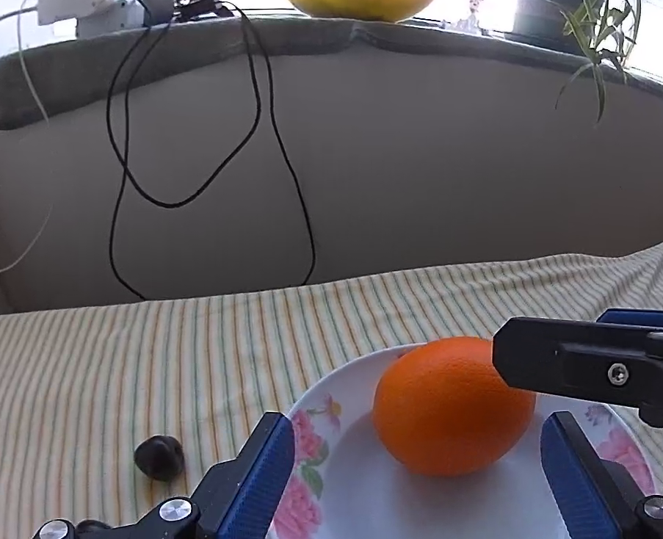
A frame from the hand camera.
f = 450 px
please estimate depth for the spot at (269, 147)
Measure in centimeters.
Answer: I'd say 47.7 cm.
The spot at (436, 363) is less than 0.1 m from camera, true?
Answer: No.
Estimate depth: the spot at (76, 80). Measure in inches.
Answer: I'd say 15.4 in.
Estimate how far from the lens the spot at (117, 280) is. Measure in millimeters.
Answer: 511 mm or so.
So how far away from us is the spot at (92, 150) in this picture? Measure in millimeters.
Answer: Approximately 429 mm.
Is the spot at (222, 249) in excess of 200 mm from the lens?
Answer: Yes.
